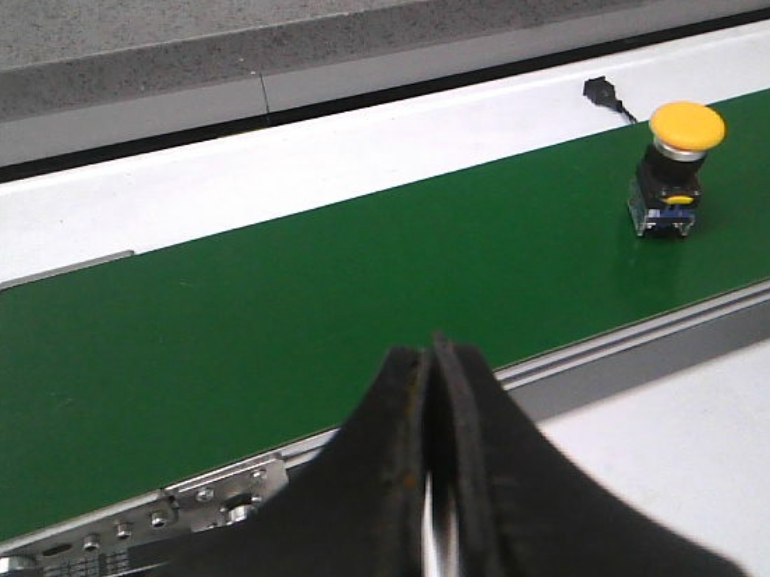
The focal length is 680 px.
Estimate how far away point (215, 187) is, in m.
0.538
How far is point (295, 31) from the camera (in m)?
0.533
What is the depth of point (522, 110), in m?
0.605
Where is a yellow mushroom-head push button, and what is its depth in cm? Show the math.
Location: (687, 128)
Endpoints: (653, 231), (696, 103)
Size in the image = √((696 − 653)² + (231 − 103)²) = 135 px
Physical size ≈ 7.5 cm
Distance = focal length × physical size / size in the image = 680 × 7.5 / 135 = 37.8 cm
